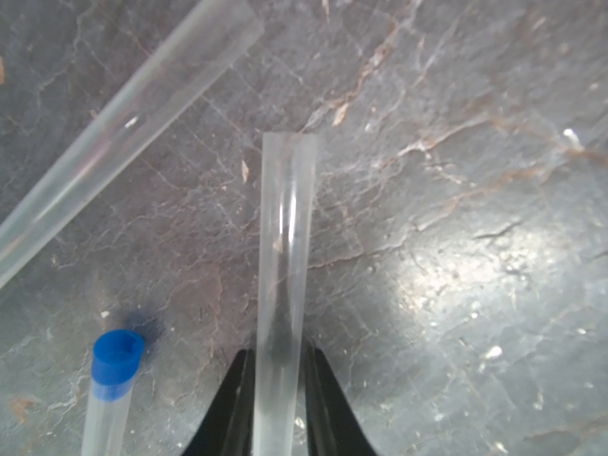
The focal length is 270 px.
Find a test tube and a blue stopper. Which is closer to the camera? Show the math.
Test tube: pixel (220, 29), depth ≈ 7.8 cm
Blue stopper: pixel (117, 349), depth ≈ 10.1 cm
Compare the depths: 7.8 < 10.1
Answer: test tube
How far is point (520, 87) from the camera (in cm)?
7.0
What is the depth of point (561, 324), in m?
0.080
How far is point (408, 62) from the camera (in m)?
0.072
